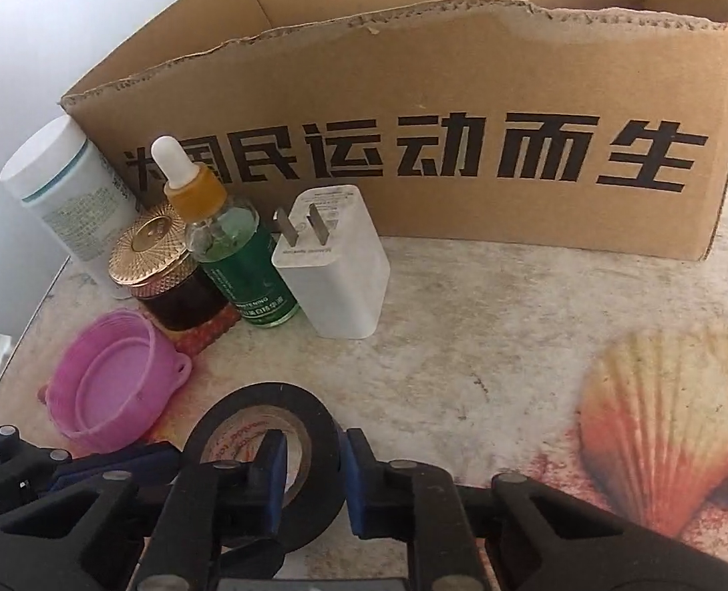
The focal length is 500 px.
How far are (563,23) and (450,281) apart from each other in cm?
12.1

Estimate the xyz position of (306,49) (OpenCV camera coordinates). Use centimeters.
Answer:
(-1.9, -9.1, 16.8)

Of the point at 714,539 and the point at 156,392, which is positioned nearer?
the point at 714,539

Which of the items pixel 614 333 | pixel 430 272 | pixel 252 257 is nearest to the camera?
pixel 614 333

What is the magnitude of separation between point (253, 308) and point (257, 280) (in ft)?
0.057

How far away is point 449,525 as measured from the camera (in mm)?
73

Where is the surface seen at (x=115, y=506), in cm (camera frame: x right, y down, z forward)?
(-4.1, 3.6, 7.1)

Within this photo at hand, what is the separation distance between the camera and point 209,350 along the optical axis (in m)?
0.238

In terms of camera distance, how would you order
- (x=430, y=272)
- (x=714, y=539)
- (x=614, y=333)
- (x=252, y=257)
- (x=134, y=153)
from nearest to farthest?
(x=714, y=539) < (x=614, y=333) < (x=252, y=257) < (x=430, y=272) < (x=134, y=153)

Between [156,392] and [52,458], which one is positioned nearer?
[52,458]

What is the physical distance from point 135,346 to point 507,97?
21.0 centimetres

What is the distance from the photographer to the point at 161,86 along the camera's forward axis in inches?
7.95

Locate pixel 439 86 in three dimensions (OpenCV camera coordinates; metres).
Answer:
(0.028, -0.074, 0.165)

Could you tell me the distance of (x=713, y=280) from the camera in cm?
17.7

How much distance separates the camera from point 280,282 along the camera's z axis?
0.722 ft

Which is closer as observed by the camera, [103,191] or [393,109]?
[393,109]

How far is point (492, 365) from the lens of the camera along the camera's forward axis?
188 millimetres

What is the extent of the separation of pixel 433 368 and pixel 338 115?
107mm

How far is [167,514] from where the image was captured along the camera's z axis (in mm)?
70

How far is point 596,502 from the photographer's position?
0.145 metres

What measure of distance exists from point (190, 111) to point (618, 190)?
0.611ft

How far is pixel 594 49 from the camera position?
0.431 ft

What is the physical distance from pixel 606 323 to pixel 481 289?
5.6 cm
